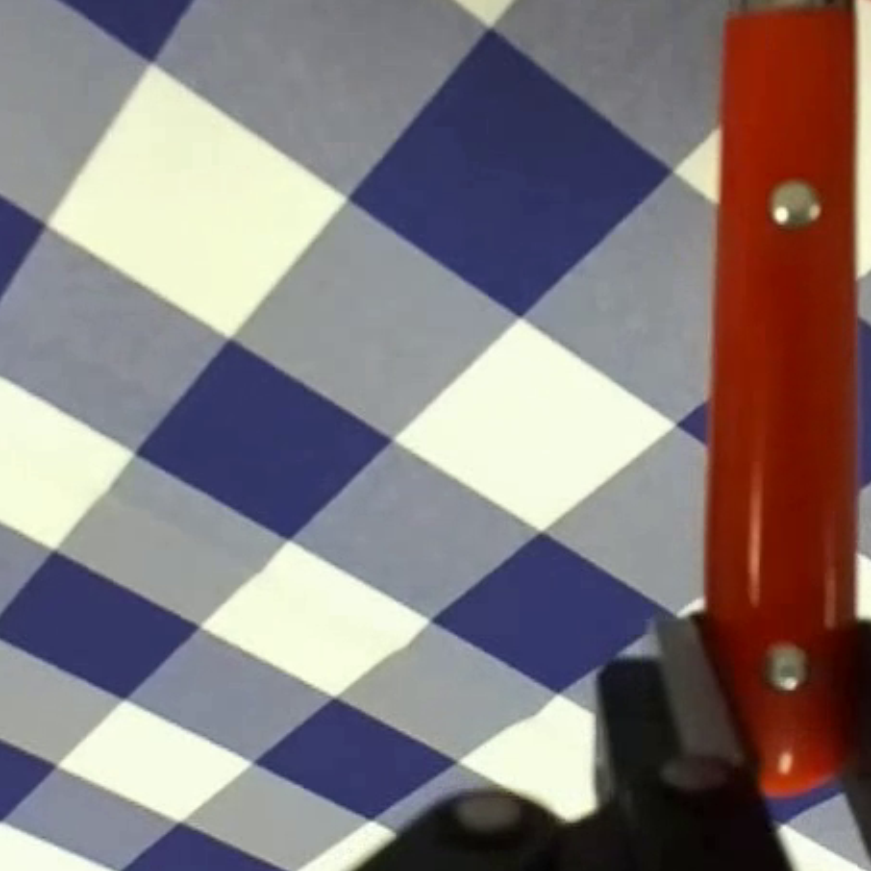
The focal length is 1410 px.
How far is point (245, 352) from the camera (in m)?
0.289
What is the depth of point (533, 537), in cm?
31.9
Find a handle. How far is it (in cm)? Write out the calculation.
Position in the image: (789, 310)
Opposite edges: (712, 396), (856, 401)
Span in the image = √((856 - 712)² + (401 - 396)²) = 144 px
Physical span ≈ 1.6 cm
Distance from the camera = focal length × physical span / span in the image = 1410 × 1.6 / 144 = 15.7 cm
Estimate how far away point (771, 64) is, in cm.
15.4
